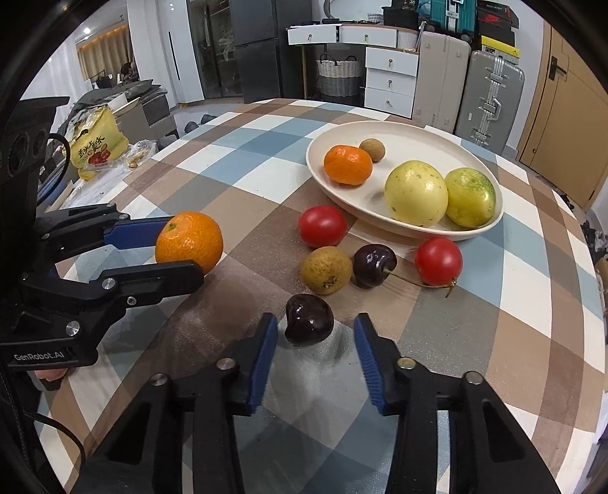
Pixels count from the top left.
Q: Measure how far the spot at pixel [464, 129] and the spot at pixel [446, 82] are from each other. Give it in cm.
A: 33.5 cm
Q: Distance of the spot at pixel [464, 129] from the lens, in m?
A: 1.110 m
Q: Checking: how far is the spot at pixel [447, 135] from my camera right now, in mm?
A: 317 mm
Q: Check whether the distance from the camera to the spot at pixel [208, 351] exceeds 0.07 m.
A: yes
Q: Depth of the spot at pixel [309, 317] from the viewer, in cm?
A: 12.1 cm
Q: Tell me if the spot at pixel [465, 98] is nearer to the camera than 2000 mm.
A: yes
